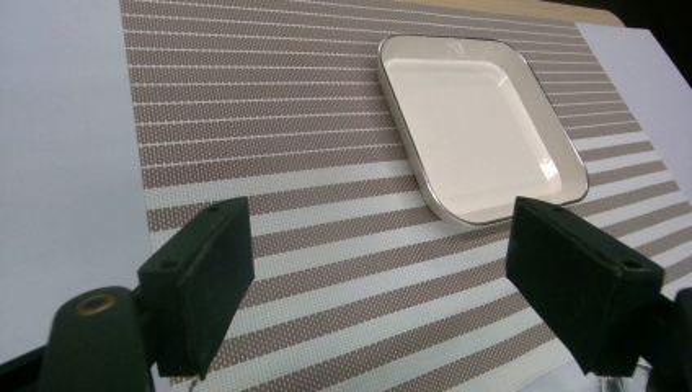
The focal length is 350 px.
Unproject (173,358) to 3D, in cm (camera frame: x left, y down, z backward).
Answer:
(3.2, 3.1, -6.6)

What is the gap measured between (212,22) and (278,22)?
45 millimetres

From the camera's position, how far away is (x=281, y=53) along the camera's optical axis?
23.8cm

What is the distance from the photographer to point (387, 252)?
205 mm

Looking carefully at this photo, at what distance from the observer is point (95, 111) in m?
0.179

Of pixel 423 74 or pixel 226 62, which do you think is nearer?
pixel 226 62

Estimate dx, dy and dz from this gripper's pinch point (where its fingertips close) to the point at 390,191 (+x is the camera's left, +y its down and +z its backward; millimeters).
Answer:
(-18, -9, -110)

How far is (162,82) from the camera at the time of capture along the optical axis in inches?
7.82

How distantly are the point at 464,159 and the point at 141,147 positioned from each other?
205mm

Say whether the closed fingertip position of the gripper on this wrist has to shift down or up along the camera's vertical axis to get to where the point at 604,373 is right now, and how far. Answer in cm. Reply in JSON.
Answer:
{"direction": "down", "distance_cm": 3.0}

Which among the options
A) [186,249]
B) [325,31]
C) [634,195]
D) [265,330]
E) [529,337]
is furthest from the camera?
[634,195]

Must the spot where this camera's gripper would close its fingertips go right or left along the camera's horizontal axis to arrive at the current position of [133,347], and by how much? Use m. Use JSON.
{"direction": "left", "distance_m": 0.042}

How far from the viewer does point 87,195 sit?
16.3 cm

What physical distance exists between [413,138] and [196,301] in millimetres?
204

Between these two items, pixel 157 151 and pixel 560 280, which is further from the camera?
pixel 157 151

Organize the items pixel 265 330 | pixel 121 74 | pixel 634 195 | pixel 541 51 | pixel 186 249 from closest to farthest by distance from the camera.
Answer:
1. pixel 186 249
2. pixel 265 330
3. pixel 121 74
4. pixel 634 195
5. pixel 541 51

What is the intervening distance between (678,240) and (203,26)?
0.422m

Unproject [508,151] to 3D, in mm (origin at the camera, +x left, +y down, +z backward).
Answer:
(-128, -35, -276)

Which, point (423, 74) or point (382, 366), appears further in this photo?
point (423, 74)

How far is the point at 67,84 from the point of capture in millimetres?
180

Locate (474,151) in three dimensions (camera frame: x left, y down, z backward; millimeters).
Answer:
(-96, -33, -263)

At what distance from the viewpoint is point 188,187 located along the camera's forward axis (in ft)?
0.592

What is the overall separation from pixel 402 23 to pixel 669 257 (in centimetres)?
30.1

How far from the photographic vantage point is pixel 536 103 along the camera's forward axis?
0.298 m

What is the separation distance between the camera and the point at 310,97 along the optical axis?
0.231 metres

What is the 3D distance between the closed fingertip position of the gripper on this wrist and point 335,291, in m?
0.087

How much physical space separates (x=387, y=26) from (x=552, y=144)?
0.166 metres
